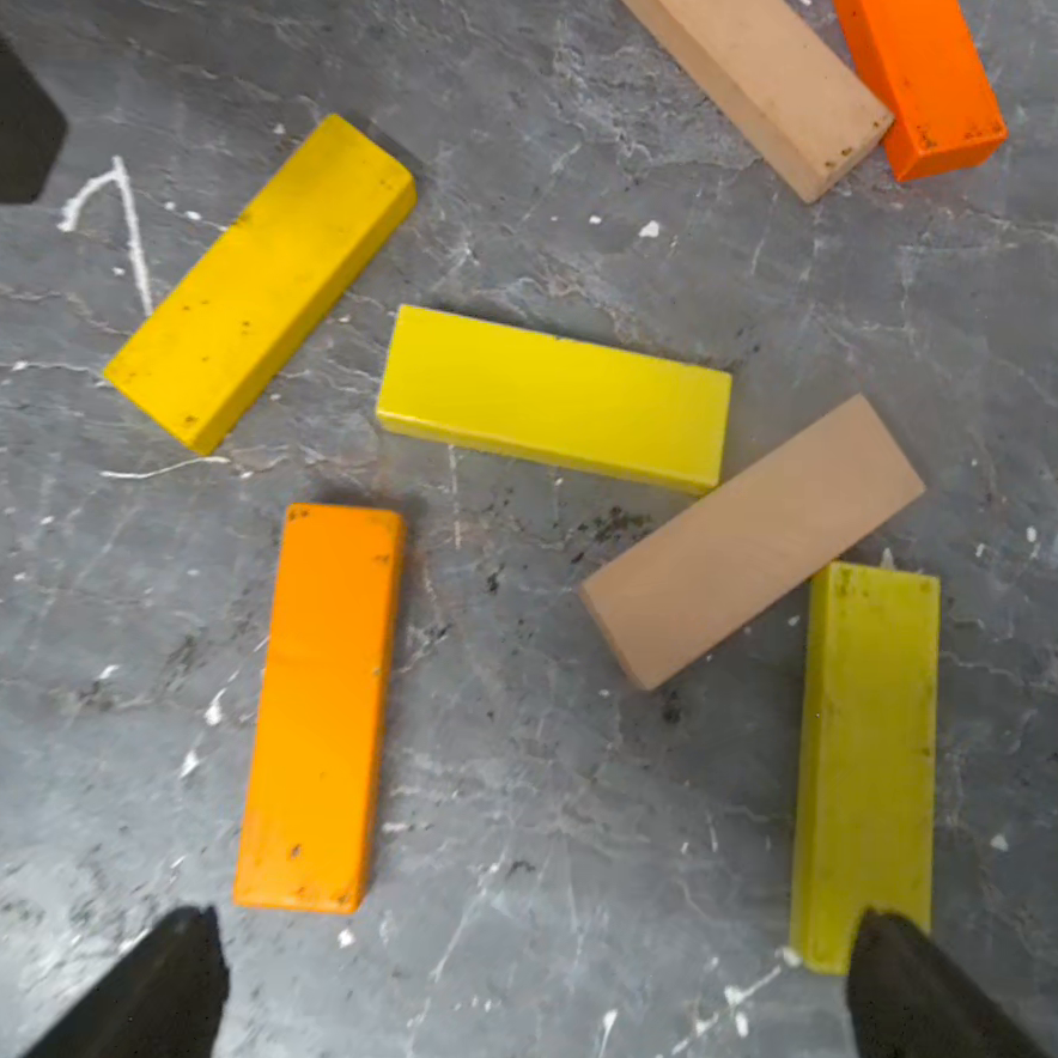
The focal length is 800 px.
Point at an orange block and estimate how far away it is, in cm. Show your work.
Pixel: (321, 711)
Edges: (259, 700), (385, 717)
Apparent size = √((385 − 259)² + (717 − 700)²) = 127 px
Real size ≈ 3.0 cm
Depth = focal length × real size ÷ apparent size = 800 × 3.0 ÷ 127 = 18.9 cm
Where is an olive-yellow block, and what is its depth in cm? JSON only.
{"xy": [869, 751], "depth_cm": 19.5}
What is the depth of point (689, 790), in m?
0.205
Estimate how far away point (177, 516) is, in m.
0.212
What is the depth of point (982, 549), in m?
0.222
